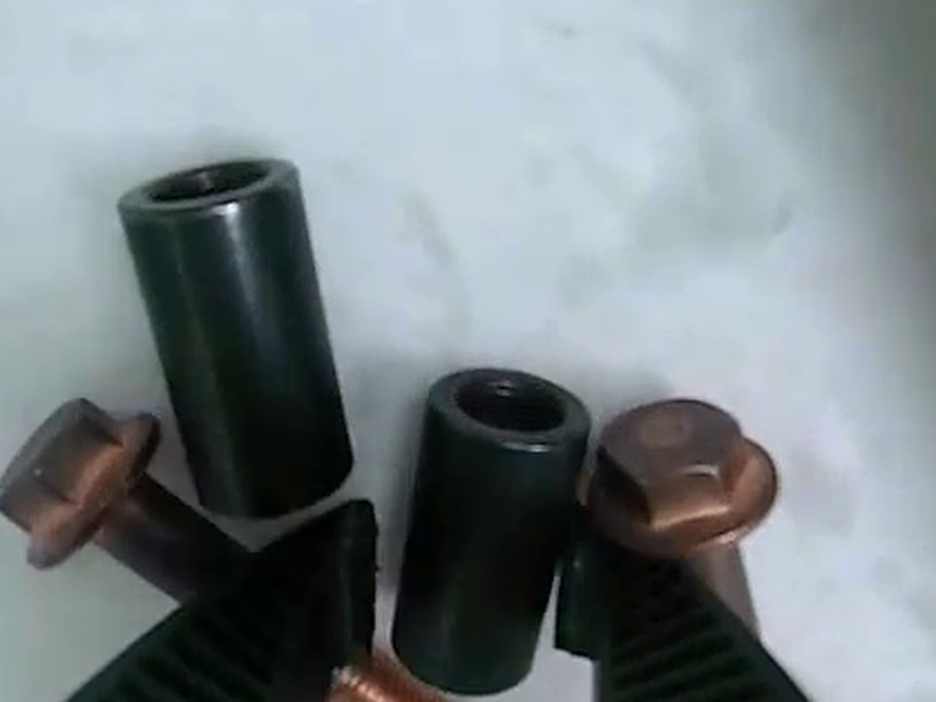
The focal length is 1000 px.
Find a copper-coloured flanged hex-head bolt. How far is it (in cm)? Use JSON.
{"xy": [682, 486], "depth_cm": 11.2}
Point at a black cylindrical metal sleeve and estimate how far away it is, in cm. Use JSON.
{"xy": [220, 240], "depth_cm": 10.3}
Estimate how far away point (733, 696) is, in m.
0.093
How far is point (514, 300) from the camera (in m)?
0.119
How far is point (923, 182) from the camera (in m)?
0.110
